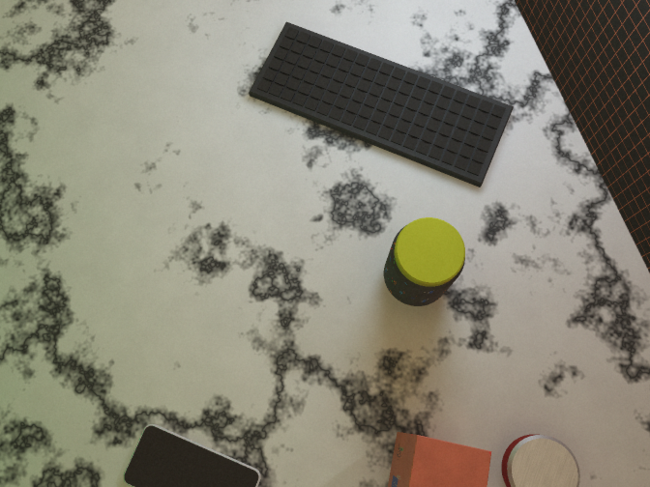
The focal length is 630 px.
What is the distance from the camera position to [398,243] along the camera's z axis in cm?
73.4

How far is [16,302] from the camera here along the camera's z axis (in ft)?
2.78

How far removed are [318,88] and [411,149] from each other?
16.2 cm

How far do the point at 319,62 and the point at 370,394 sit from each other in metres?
0.48

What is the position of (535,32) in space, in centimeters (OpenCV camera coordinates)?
(38.2, -38.4, 116.0)

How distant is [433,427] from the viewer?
2.630ft

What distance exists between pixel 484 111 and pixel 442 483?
52.4 cm

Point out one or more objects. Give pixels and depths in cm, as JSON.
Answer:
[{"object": "phone", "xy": [183, 464], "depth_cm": 78.3}, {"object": "jar", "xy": [424, 261], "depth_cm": 72.8}, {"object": "keyboard", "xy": [382, 103], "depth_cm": 90.6}]

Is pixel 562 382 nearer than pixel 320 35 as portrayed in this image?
Yes

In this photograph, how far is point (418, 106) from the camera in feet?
2.97

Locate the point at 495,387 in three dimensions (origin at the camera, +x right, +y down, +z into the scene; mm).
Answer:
(218, 185, 814)

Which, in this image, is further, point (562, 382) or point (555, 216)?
point (555, 216)

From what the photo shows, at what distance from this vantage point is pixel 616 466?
788 mm

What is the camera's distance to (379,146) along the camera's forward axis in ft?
2.95

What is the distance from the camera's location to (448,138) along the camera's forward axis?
891mm

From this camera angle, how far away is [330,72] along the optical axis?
3.021 feet

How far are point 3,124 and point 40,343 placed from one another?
33.7 centimetres
